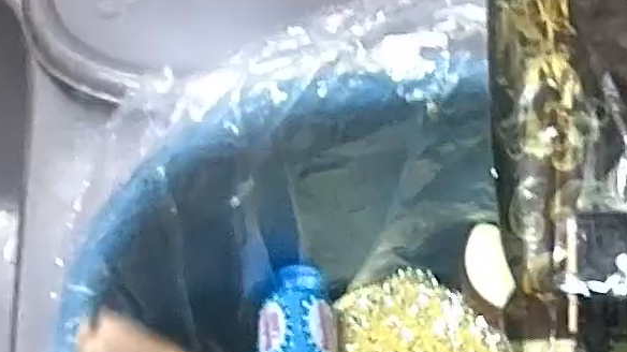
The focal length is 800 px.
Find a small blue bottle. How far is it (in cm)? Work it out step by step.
Pixel: (294, 321)
Endpoints: (258, 331), (336, 331)
Apparent span = 336 − 258 = 78 px
Actual span ≈ 2.4 cm
Depth = focal length × actual span / apparent span = 800 × 2.4 / 78 = 24.6 cm
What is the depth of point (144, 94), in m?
0.200
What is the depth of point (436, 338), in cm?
24.5
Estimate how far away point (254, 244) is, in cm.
22.4
